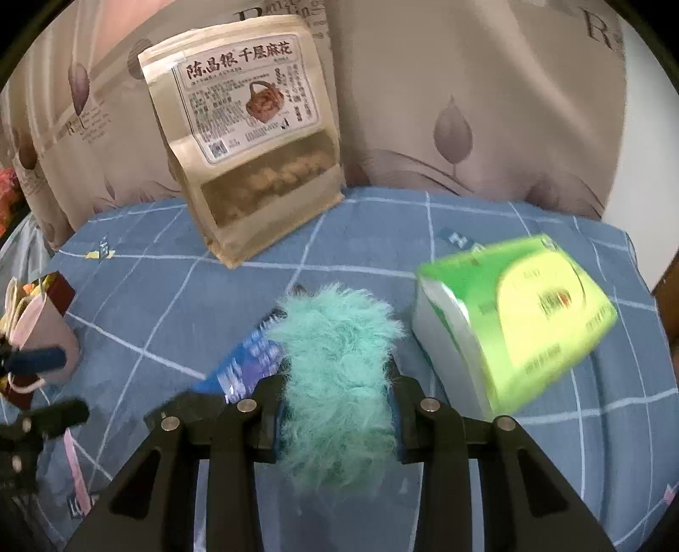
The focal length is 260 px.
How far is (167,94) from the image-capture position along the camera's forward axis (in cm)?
13.4

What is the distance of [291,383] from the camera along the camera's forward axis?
10.1 centimetres

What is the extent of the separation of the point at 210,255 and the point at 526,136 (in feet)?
1.408

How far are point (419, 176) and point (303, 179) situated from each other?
0.159 metres

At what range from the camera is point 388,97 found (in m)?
0.246

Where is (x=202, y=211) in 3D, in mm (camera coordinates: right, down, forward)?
(-127, -72, 215)

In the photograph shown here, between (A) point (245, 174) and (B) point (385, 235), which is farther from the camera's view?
(B) point (385, 235)

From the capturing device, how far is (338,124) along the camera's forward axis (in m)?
0.282

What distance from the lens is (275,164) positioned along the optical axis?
10.14 inches

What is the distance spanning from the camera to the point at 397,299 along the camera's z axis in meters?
0.234

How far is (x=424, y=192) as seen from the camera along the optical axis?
341 mm

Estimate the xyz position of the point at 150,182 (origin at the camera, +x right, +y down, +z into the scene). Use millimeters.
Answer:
(-345, -193, 359)

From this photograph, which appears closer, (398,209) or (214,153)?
(214,153)

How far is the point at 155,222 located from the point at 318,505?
1.417 ft

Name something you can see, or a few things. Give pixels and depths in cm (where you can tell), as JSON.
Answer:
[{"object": "blue-and-black packet", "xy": [242, 370]}, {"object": "tan stand-up snack bag", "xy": [251, 149], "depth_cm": 22.7}, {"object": "beige leaf-print cover", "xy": [467, 106], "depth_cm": 23.1}, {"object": "green tissue pack", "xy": [518, 319]}, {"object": "blue checked bedsheet", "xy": [149, 306], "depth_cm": 23.5}]

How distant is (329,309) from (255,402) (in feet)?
0.236

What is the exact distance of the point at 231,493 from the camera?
0.141 feet

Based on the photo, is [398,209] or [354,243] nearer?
[354,243]
